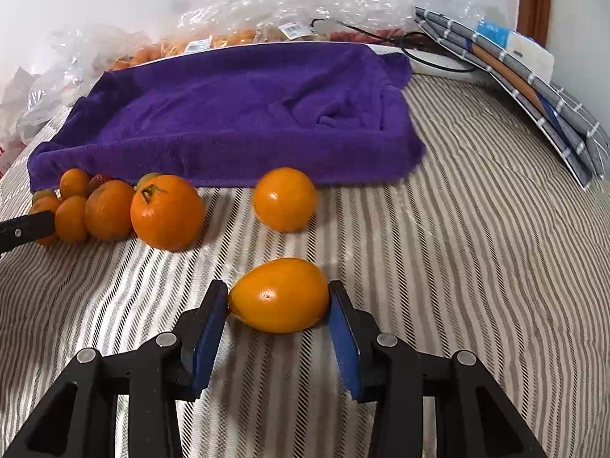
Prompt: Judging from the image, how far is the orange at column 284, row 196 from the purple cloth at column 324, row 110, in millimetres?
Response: 115

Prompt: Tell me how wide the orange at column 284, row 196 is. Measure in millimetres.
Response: 33

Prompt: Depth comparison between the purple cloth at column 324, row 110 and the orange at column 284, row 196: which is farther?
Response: purple cloth

